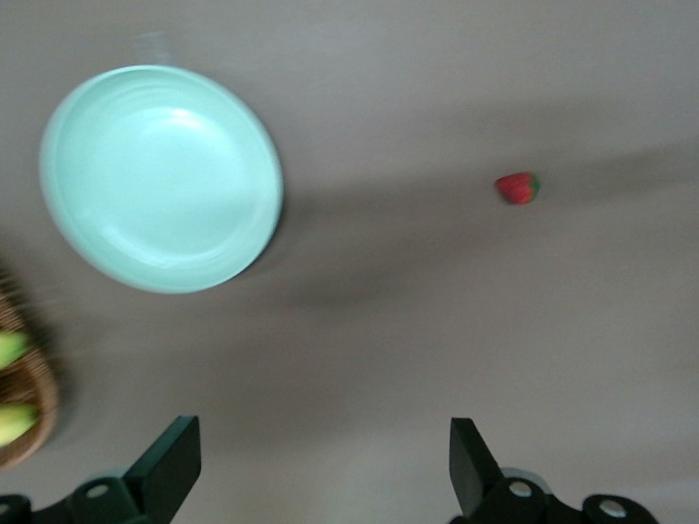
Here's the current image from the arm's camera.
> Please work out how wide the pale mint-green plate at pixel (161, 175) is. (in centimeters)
About 22.2 centimeters.
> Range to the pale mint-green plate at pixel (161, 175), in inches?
About 15.2 inches.
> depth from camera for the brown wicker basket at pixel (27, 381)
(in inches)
About 17.2 inches.
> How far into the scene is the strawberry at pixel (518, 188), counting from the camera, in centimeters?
About 39.8 centimeters.
